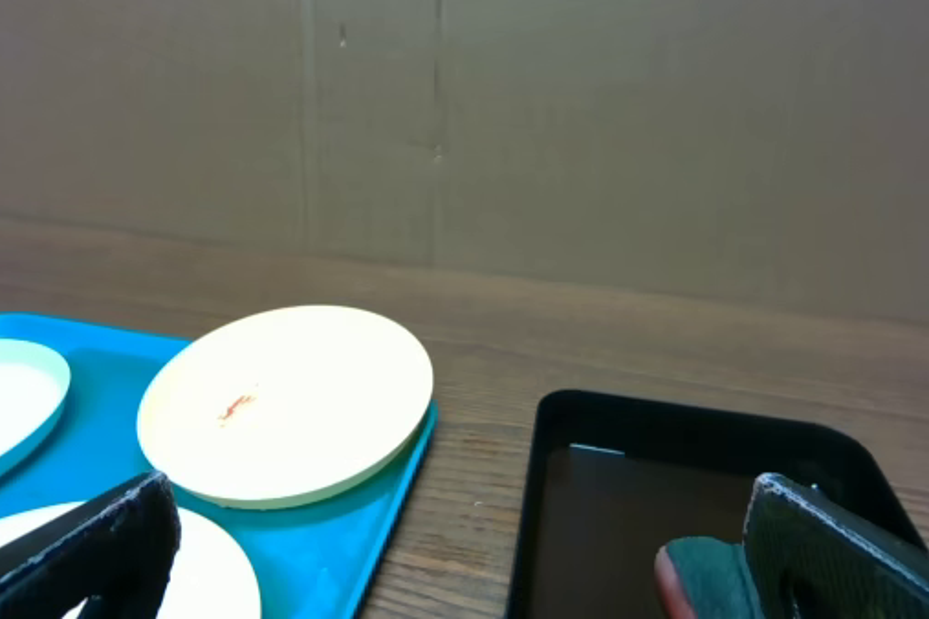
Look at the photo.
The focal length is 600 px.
1. Is the tray located at (314, 544) less than 0.37 m from the gripper's fingertips?
yes
2. Is the top plate located at (283, 409) less than 0.6 m from the gripper's fingertips?
yes
